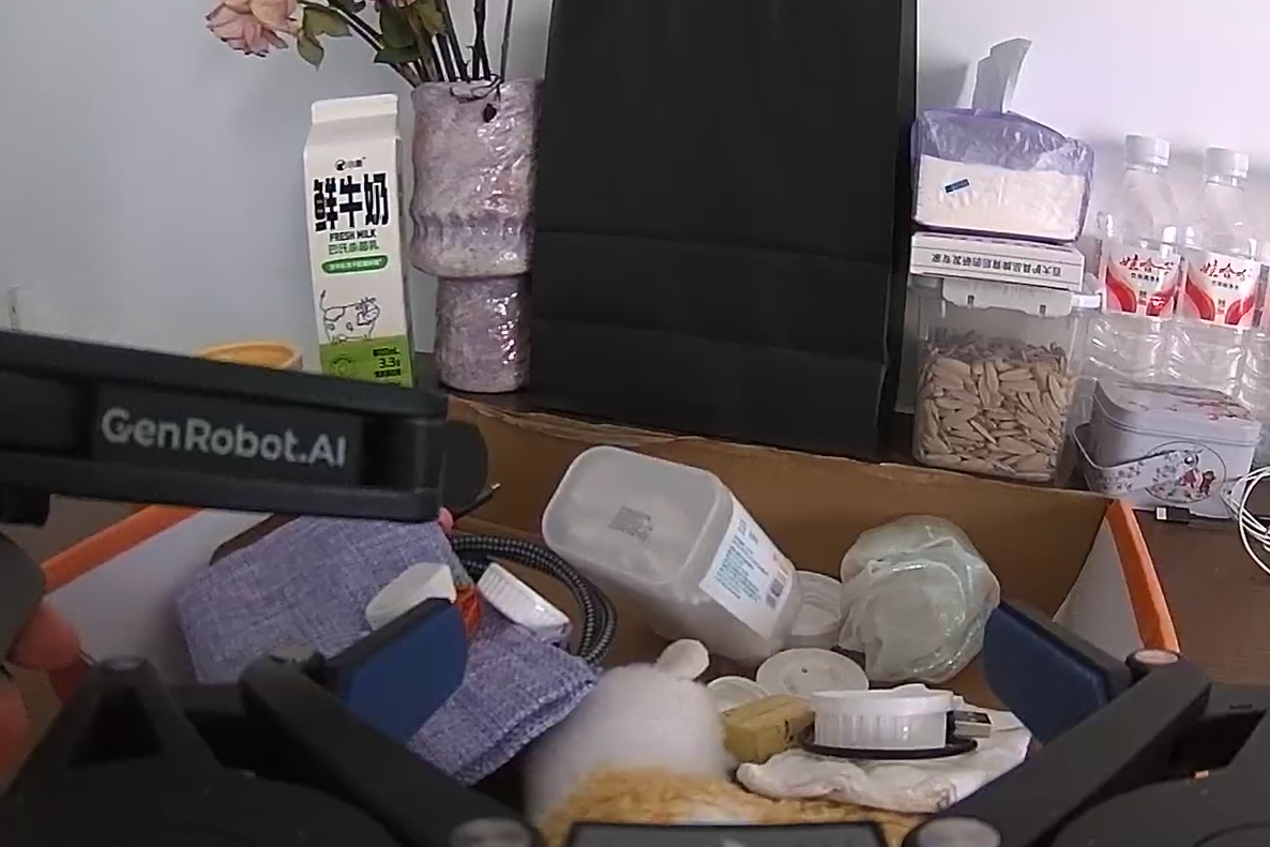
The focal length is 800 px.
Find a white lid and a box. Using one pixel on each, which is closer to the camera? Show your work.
White lid: pixel (794, 672), depth ≈ 27.9 cm
Box: pixel (353, 198), depth ≈ 52.8 cm
Comparison: 27.9 < 52.8
Closer to the camera: white lid
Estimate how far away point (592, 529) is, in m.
0.254
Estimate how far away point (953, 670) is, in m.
0.274
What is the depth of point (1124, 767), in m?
0.065
